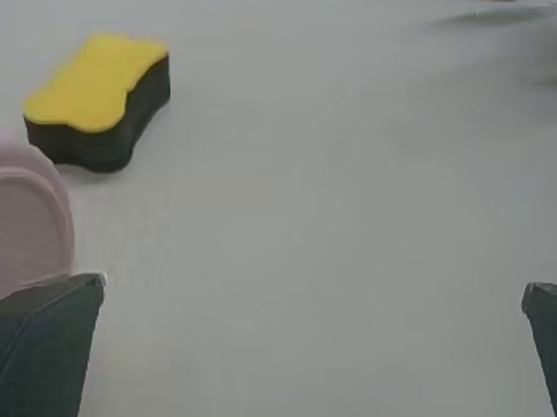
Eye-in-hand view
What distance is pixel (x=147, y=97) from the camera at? Approximately 25.1 cm
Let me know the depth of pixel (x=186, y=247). Approximately 19.5 cm
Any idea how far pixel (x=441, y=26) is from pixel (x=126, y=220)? Approximately 21.4 cm
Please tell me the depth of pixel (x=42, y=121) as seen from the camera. Approximately 22.0 cm
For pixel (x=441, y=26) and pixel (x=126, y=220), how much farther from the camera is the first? Approximately 13.3 cm
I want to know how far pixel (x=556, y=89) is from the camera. Approximately 28.5 cm
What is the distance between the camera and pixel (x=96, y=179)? Approximately 22.3 cm
